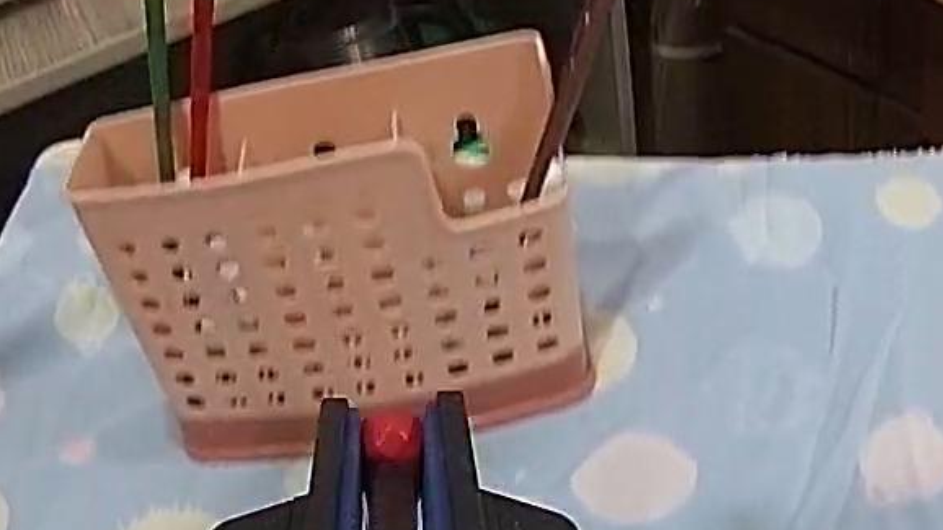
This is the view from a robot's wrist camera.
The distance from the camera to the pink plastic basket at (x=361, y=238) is 36.6 cm.
